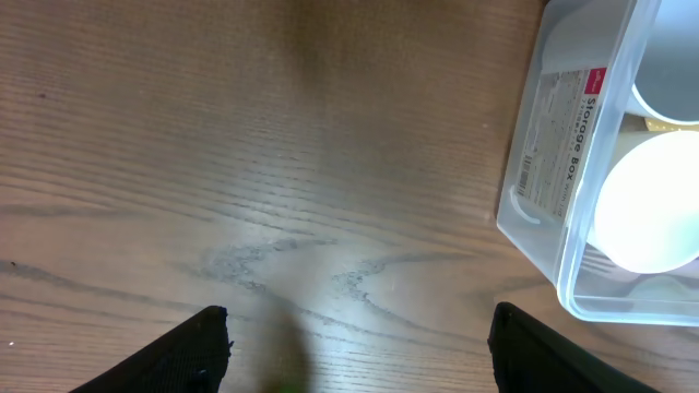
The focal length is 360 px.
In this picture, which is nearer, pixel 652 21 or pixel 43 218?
pixel 652 21

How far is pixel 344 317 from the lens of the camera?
0.935 ft

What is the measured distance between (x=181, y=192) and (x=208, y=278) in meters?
0.068

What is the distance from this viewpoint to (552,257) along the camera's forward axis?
186 millimetres

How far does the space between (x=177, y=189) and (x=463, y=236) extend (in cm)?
21.1

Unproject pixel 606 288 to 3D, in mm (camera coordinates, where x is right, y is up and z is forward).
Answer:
(141, -50, 194)

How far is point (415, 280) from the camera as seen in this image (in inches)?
11.08

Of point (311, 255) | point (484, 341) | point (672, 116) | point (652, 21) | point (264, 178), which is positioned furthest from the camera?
point (484, 341)

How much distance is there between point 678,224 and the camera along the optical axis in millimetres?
185

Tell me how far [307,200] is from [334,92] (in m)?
0.077

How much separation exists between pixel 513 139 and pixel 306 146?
0.146m

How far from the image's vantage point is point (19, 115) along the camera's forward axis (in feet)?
0.717

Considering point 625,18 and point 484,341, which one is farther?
point 484,341

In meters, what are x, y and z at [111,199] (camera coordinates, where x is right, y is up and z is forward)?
(-0.163, -0.001, 0.239)

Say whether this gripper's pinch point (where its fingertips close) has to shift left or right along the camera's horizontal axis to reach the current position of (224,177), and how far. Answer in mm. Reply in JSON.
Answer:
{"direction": "left", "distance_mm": 86}

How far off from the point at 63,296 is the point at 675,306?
1.304 ft

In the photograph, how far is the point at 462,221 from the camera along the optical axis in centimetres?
27.0

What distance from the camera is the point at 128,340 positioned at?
0.272 meters

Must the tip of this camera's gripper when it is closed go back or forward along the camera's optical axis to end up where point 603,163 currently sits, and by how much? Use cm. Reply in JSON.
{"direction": "forward", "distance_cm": 6.7}

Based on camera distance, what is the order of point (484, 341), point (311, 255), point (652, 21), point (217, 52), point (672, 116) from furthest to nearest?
point (484, 341) > point (311, 255) > point (217, 52) > point (672, 116) > point (652, 21)

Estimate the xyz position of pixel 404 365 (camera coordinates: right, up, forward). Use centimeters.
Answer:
(4.5, -14.5, 30.5)

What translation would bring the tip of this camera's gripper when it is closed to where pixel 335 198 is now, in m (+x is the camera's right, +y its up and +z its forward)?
(-0.011, 0.033, 0.160)

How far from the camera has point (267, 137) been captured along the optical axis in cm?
23.8

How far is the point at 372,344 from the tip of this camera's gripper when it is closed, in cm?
22.0

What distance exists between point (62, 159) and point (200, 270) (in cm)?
11.4

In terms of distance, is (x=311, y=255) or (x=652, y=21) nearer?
(x=652, y=21)

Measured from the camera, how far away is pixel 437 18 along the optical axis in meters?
0.226
